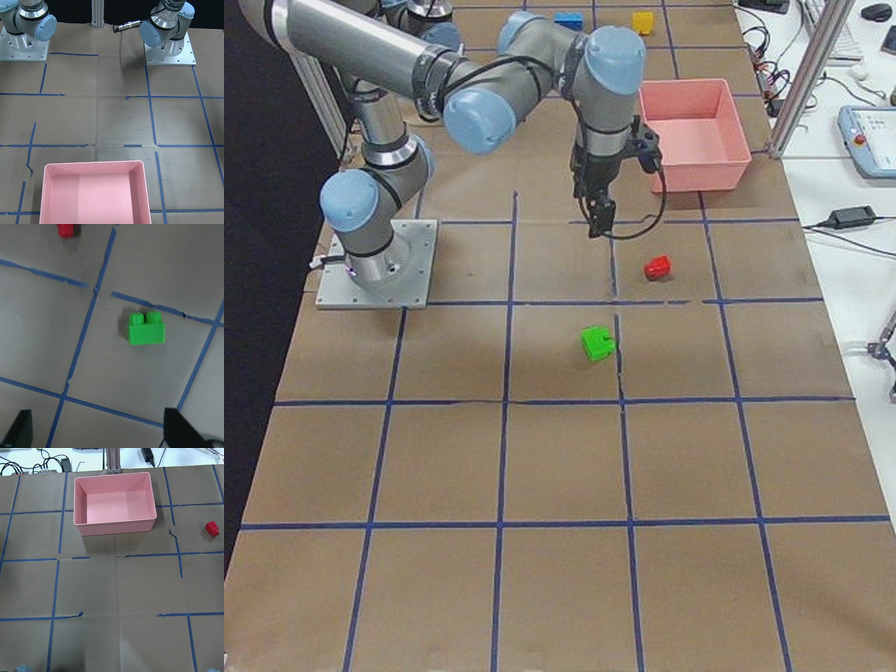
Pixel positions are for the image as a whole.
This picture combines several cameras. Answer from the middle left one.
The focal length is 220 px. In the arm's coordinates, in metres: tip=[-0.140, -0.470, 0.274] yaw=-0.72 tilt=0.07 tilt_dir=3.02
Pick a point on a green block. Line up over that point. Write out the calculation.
Green block: pixel (146, 329)
Spot straight below the gripper: (94, 343)
Offset right in the image ≈ 0.093 m
Offset up in the image ≈ 0.031 m
Image right, in the arm's axes = (cos(yaw), sin(yaw)) = (cos(-0.72), sin(-0.72)) = (0.752, -0.659)
Image up, in the arm's axes = (-sin(yaw), cos(yaw)) = (0.659, 0.752)
Move = offset right × image right + offset up × image up = 0.093 × (0.752, -0.659) + 0.031 × (0.659, 0.752) = (0.090, -0.038) m
Goal = tip + move = (-0.140, -0.470) + (0.090, -0.038) = (-0.050, -0.508) m
Length of the move = √(0.090² + (-0.038)²) = 0.098 m
Lined up to begin with (within 0.02 m)? 0.098 ≥ 0.02, so no
